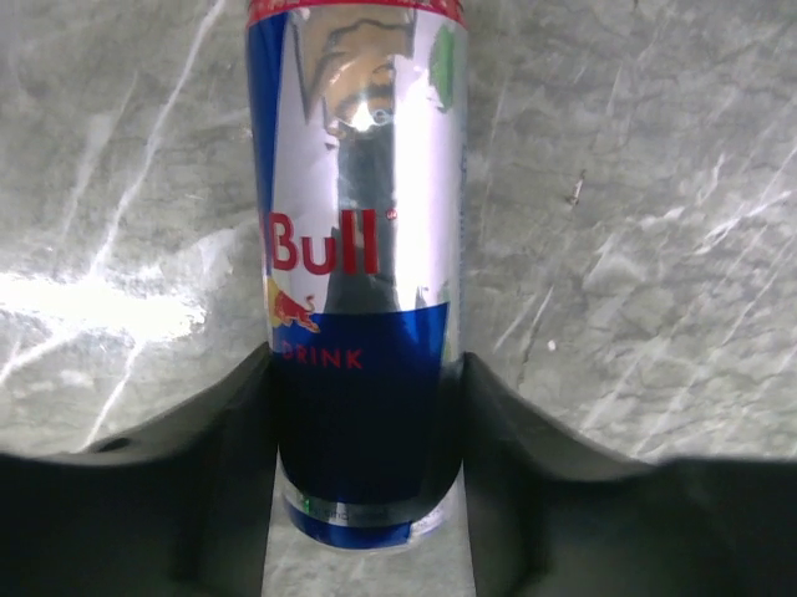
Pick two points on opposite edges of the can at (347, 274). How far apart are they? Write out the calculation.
Physical size ~ 4.6 cm
Edges: (264, 274), (460, 274)
Apparent size = 460 - 264 = 196 px
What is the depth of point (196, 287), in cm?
14.8
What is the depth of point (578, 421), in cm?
19.0
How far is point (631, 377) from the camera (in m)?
0.191
